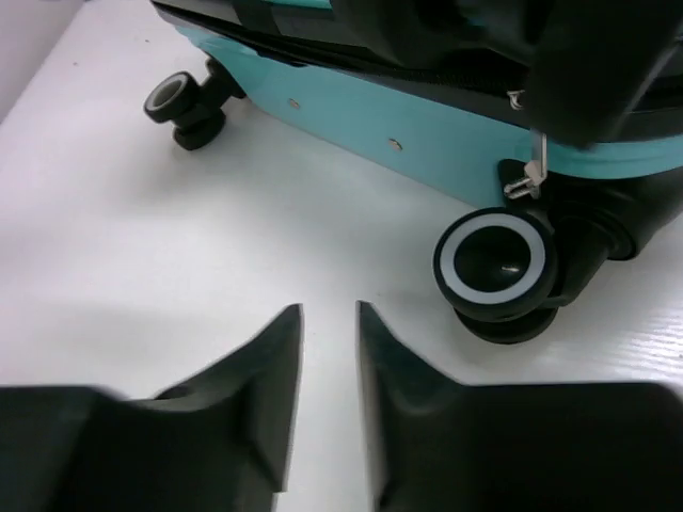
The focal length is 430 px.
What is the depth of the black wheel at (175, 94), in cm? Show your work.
Actual span ~ 4.7 cm
Edges: (146, 114), (195, 82)
Apparent span = sqrt((195 - 146)**2 + (114 - 82)**2) = 59 px
Depth = focal length * actual span / apparent span = 430 * 4.7 / 59 = 34.3 cm
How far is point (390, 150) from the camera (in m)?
0.26
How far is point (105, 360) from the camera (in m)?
0.30
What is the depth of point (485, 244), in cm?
18.1
